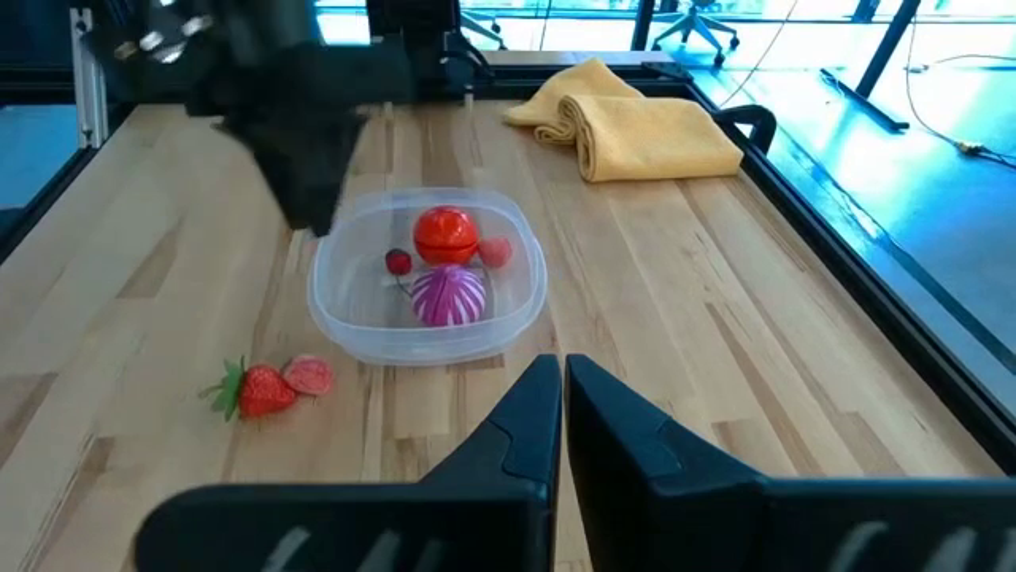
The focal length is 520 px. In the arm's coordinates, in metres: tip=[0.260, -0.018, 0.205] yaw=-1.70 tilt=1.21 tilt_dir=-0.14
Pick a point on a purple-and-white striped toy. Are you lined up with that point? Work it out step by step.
Purple-and-white striped toy: at (450, 294)
Spot straight below the gripper: below the image
Gap right in the image ≈ -0.053 m
Gap up in the image ≈ 0.217 m
Image right, in the arm's axes = (cos(yaw), sin(yaw)) = (cos(-1.70), sin(-1.70)) = (-0.129, -0.992)
Image up, in the arm's axes = (-sin(yaw), cos(yaw)) = (0.992, -0.129)
Move = gap right × image right + gap up × image up = -0.053 × (-0.129, -0.992) + 0.217 × (0.992, -0.129) = (0.222, 0.025) m
Target = tip + move = (0.260, -0.018) + (0.222, 0.025) = (0.482, 0.007) m
Length of the move = √(0.222² + 0.025²) = 0.223 m
Lined up (within 0.02 m)? 0.223 ≥ 0.02, so no
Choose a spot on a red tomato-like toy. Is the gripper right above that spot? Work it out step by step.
Red tomato-like toy: at (448, 234)
Spot straight below the gripper: below the image
Gap right in the image ≈ -0.060 m
Gap up in the image ≈ 0.276 m
Image right, in the arm's axes = (cos(yaw), sin(yaw)) = (cos(-1.70), sin(-1.70)) = (-0.129, -0.992)
Image up, in the arm's axes = (-sin(yaw), cos(yaw)) = (0.992, -0.129)
Move = gap right × image right + gap up × image up = -0.060 × (-0.129, -0.992) + 0.276 × (0.992, -0.129) = (0.282, 0.024) m
Target = tip + move = (0.260, -0.018) + (0.282, 0.024) = (0.542, 0.006) m
Length of the move = √(0.282² + 0.024²) = 0.283 m
Lined up (within 0.02 m)? 0.283 ≥ 0.02, so no
